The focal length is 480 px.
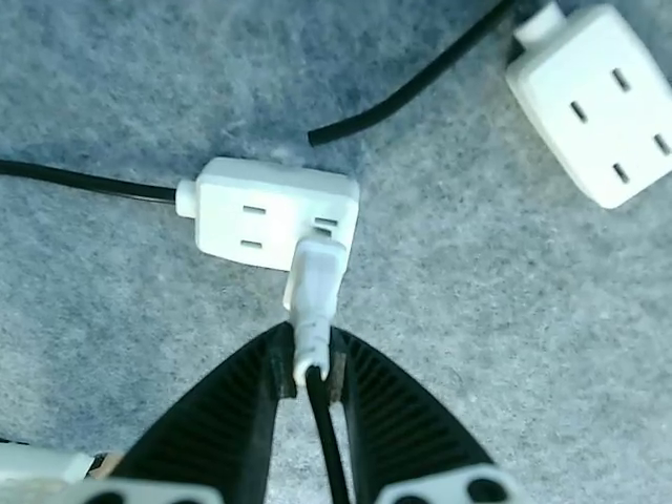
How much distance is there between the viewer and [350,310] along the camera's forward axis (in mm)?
181

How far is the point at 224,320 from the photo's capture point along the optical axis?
0.186 m

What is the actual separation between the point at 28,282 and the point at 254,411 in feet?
0.430

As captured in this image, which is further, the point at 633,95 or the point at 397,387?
the point at 633,95

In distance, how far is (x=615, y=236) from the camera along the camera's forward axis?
0.163m

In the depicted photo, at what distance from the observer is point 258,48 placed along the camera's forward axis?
5.44 inches

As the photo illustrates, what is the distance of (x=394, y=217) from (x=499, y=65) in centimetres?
5.6

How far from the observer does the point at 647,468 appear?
218 millimetres

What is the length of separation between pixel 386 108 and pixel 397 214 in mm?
36

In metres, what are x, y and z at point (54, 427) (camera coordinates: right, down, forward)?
(-0.125, 0.081, 0.215)

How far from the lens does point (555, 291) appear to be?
17.4 centimetres

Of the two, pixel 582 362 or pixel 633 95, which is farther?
pixel 582 362

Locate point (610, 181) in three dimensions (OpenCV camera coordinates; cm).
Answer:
(8.2, -2.0, 14.1)

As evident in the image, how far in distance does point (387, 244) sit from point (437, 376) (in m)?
0.065

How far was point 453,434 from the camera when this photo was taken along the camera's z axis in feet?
0.291

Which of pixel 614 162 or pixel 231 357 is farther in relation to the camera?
pixel 614 162

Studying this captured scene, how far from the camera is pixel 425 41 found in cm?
13.5
